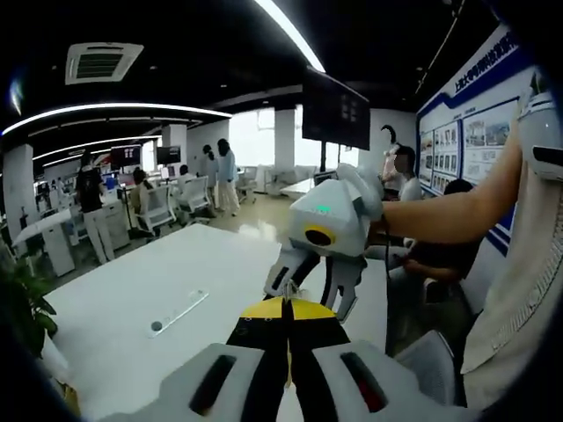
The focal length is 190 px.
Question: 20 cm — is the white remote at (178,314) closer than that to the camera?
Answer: No

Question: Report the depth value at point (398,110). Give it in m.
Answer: 3.506 m

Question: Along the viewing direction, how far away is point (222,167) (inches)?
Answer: 136.7 in

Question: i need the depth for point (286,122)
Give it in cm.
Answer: 496.2 cm

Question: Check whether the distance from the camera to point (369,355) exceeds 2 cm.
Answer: Yes

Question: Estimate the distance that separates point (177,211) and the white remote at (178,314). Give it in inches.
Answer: 119.5 in

